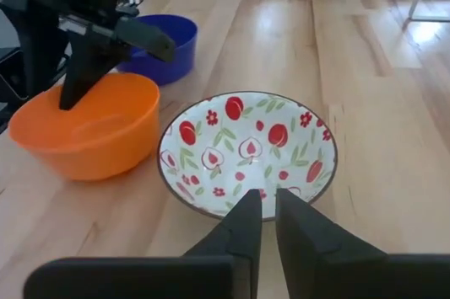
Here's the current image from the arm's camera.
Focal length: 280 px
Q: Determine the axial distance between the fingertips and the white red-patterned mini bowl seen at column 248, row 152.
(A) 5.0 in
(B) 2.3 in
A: A
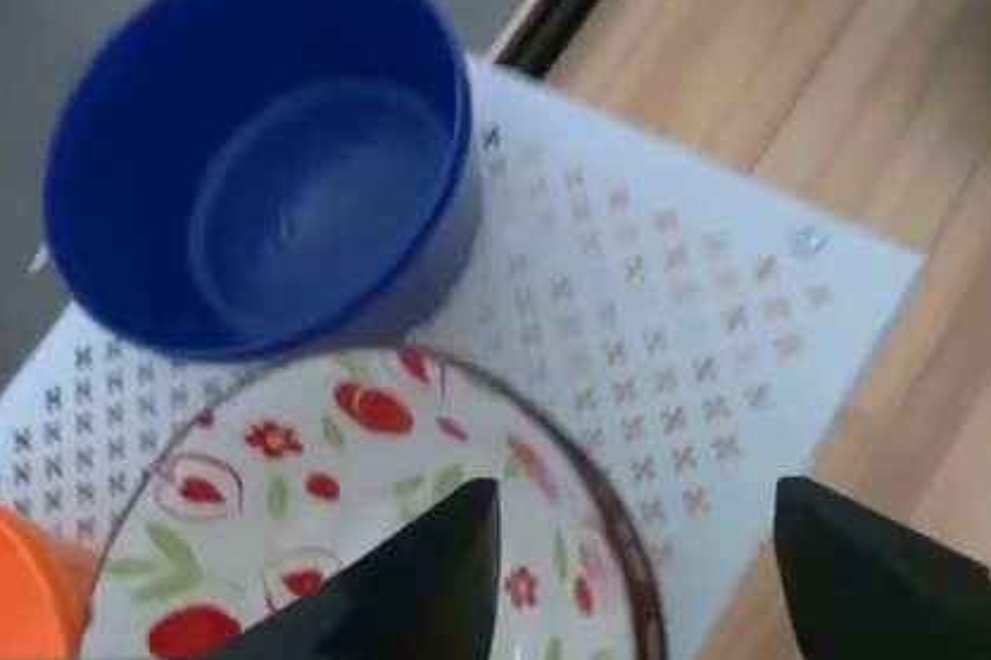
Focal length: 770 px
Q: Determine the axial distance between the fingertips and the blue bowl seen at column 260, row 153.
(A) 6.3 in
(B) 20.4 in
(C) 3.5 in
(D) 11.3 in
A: A
